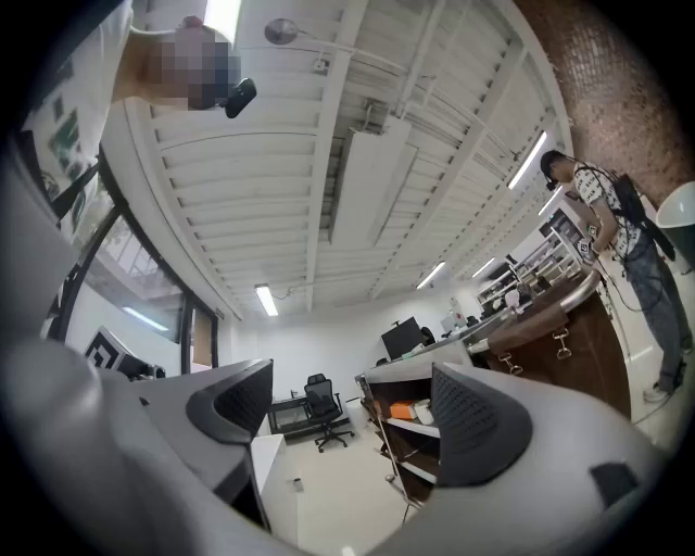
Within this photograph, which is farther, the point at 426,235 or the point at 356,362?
the point at 356,362

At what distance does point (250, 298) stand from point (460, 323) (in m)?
5.64

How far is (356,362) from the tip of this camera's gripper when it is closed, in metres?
4.14

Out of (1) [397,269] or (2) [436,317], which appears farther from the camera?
(2) [436,317]

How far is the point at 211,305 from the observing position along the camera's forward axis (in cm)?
256.0

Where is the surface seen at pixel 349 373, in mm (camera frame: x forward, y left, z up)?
(3582, -3, -2191)

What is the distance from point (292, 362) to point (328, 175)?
370.6cm

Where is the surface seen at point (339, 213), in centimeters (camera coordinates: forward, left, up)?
(174.9, 10.7, 74.6)

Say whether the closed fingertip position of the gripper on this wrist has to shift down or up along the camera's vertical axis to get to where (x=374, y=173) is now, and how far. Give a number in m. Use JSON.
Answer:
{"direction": "up", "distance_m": 1.112}

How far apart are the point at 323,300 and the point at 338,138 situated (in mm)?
3524

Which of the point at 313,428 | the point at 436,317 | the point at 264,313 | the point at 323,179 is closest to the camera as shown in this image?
the point at 323,179

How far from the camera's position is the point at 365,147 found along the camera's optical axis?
120.9cm

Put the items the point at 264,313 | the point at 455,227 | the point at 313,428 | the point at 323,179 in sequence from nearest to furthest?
1. the point at 323,179
2. the point at 313,428
3. the point at 455,227
4. the point at 264,313

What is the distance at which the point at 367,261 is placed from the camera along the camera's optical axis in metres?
3.38

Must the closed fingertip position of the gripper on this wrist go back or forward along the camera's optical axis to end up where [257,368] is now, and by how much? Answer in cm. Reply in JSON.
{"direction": "back", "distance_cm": 3.7}

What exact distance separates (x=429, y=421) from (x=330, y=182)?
7.202 ft

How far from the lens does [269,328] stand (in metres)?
3.75

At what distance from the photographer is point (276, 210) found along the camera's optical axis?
71.56 inches

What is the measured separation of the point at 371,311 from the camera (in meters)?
4.64

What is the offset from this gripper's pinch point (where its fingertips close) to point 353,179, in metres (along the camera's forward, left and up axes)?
(1.349, -0.050, 1.036)

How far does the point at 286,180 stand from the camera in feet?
5.12

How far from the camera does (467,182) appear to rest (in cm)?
224.5

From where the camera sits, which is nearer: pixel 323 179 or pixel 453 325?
pixel 323 179

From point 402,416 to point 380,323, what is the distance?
12.703 ft

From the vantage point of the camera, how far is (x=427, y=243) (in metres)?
3.53

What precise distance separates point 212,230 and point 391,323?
449.5 centimetres

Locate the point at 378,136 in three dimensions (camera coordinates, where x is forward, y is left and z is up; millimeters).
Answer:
(1143, -255, 1250)
